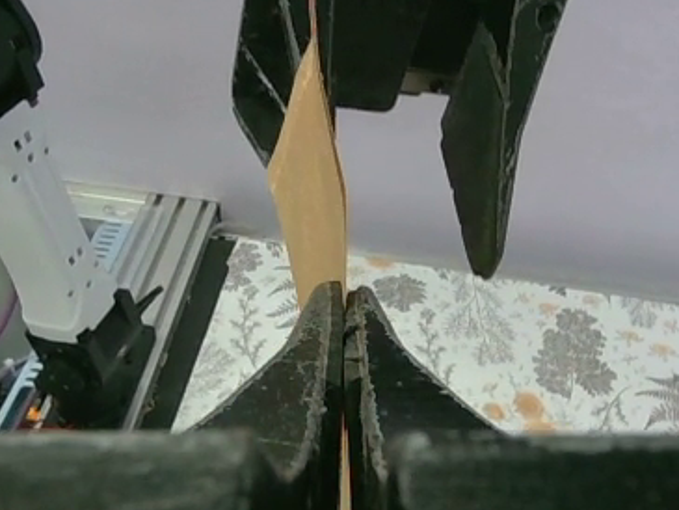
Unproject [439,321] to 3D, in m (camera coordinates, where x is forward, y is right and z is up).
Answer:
(0.823, 0.113, -0.073)

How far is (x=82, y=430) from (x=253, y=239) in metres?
0.31

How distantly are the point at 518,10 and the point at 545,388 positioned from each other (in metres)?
0.61

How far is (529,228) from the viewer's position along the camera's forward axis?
2.947ft

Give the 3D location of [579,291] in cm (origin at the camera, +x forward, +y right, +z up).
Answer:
(87.0, 28.8, -4.3)

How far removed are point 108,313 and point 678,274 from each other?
0.69 metres

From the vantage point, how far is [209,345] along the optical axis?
2.556ft

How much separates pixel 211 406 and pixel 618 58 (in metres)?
0.54

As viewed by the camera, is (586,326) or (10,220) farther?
(586,326)

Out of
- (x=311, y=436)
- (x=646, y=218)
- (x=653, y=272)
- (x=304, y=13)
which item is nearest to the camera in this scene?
(x=311, y=436)

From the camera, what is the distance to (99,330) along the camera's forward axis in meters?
0.60

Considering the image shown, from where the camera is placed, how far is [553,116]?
78.5 cm

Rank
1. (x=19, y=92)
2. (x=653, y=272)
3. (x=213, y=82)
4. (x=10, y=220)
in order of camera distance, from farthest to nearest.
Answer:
1. (x=653, y=272)
2. (x=213, y=82)
3. (x=10, y=220)
4. (x=19, y=92)

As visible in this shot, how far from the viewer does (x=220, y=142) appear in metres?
0.87

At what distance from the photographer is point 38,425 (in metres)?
0.70

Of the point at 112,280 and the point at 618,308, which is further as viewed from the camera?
the point at 618,308

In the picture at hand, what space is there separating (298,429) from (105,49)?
0.80 m

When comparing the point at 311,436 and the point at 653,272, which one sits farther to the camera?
the point at 653,272

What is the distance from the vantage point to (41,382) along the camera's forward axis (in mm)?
630

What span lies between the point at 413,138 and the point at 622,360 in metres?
0.34

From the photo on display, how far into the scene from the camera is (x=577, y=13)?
0.70m

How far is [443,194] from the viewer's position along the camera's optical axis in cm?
87.7

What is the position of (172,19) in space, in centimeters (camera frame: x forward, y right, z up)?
(76.1, -17.7, 24.9)
